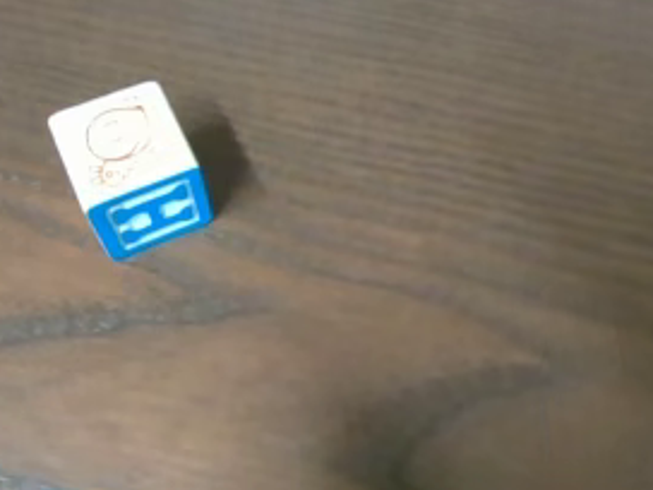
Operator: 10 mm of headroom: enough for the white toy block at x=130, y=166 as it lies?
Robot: Nope
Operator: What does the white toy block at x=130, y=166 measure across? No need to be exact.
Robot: 30 mm
